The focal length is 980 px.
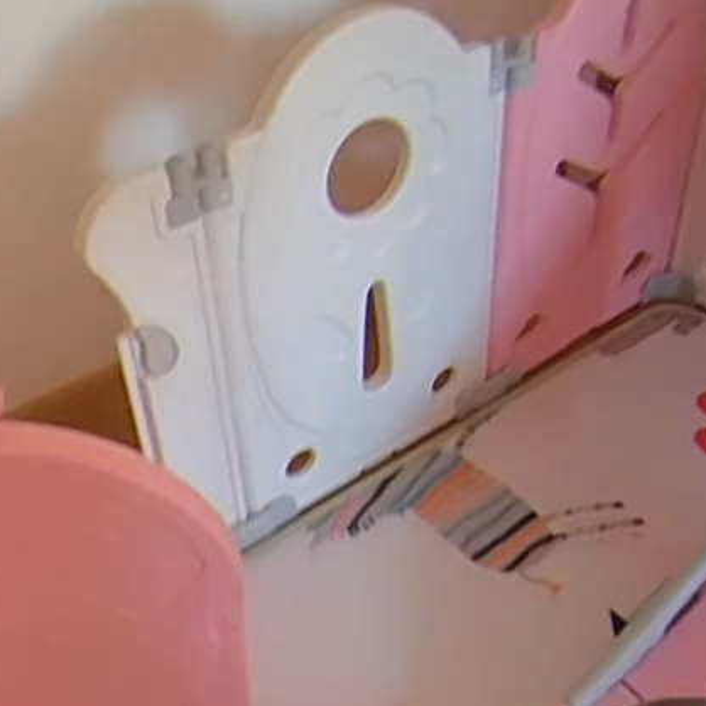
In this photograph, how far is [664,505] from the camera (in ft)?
4.113

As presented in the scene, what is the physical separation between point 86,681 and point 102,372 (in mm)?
537

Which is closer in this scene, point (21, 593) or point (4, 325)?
point (21, 593)

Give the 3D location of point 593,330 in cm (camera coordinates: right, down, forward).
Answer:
(37.9, -3.6, 155.0)

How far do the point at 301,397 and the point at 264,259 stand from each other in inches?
8.61

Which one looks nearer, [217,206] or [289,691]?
[217,206]

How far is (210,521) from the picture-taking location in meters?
0.723

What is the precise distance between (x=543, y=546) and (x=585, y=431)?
21.8 centimetres

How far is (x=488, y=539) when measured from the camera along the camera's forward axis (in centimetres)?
121.6

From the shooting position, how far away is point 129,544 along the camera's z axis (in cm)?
70.9

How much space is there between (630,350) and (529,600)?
0.509 meters

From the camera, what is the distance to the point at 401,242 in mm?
1147

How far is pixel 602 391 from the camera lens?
4.728 feet

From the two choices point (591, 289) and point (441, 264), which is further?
point (591, 289)

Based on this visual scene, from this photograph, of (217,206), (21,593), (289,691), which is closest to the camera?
(21,593)

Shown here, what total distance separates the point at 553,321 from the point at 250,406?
55.0 centimetres

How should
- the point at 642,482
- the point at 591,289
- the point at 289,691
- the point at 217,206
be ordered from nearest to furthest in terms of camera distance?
the point at 217,206, the point at 289,691, the point at 642,482, the point at 591,289

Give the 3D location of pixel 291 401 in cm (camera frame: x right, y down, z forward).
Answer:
(-7.4, 5.8, 117.1)

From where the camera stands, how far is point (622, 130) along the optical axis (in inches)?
53.38

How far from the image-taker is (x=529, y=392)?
1429 mm

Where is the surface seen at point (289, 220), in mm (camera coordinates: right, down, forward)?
(-66, -139, 1020)

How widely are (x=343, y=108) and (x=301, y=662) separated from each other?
1.944ft

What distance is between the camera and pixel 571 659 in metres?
1.095
